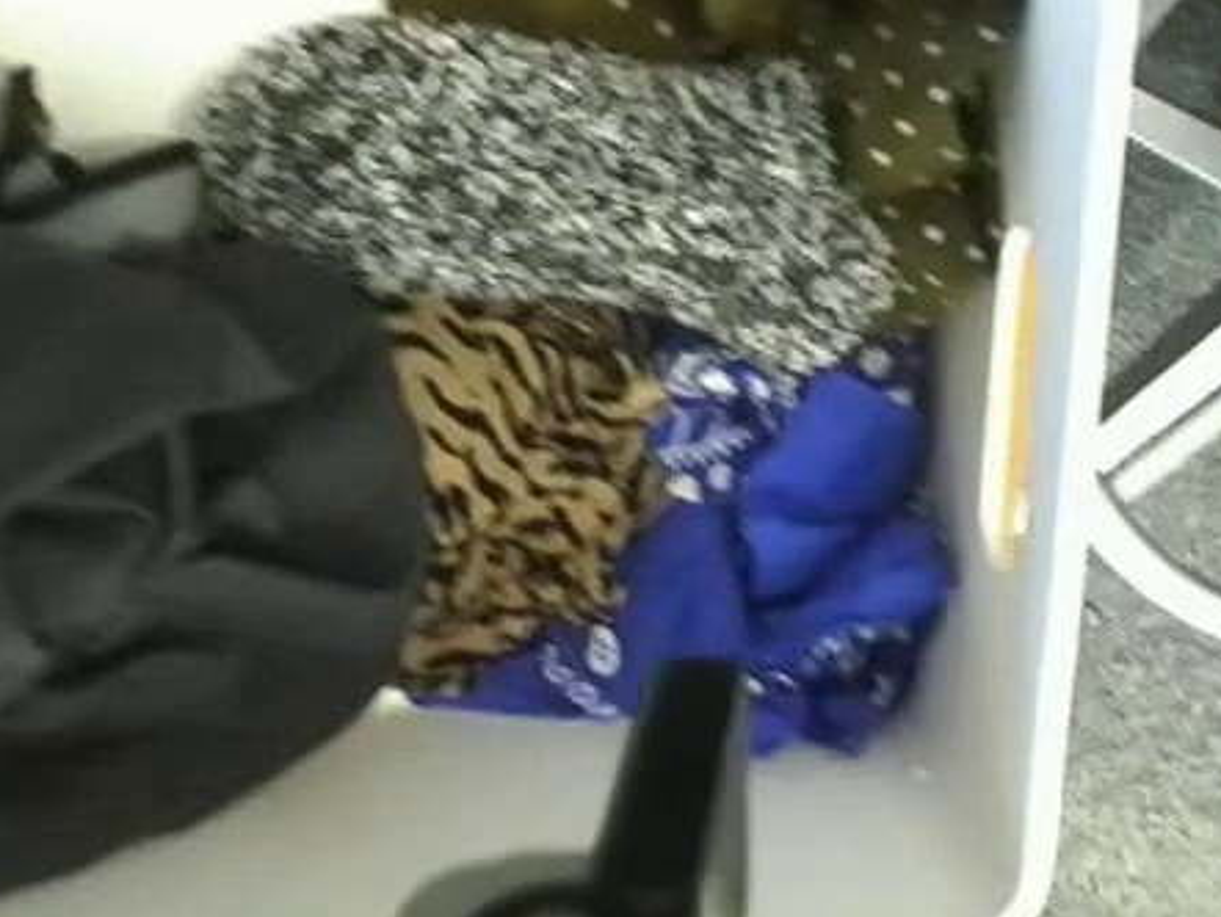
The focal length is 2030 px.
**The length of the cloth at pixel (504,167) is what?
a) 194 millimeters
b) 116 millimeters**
a)

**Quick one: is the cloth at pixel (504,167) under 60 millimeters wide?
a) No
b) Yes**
a)

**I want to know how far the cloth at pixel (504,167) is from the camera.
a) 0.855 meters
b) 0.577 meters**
b)

